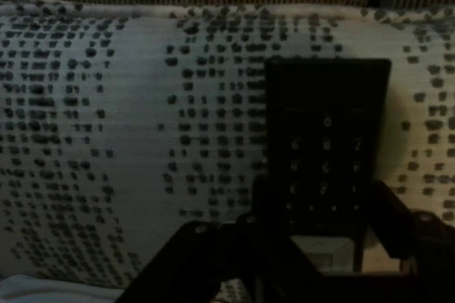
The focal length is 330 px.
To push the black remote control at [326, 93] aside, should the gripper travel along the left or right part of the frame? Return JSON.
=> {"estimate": "right"}
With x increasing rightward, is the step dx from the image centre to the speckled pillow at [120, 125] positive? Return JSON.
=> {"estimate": "no"}
